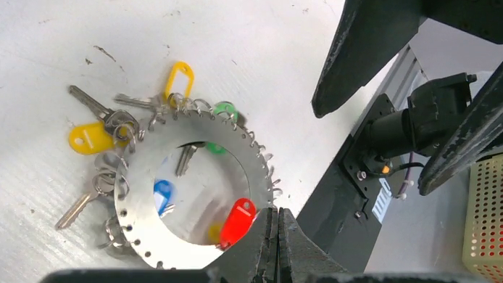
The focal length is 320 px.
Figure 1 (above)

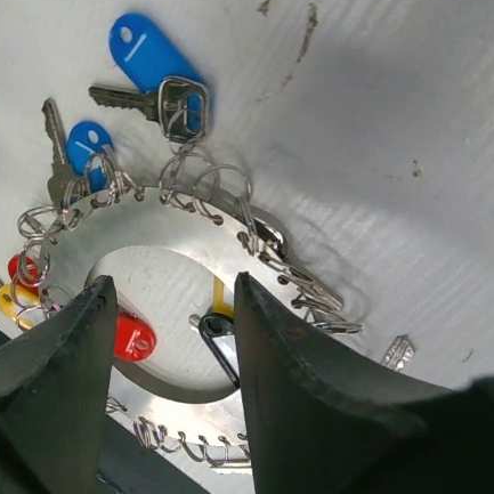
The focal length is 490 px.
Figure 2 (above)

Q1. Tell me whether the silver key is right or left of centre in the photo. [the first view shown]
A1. Left

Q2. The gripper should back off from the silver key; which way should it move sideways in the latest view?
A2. Right

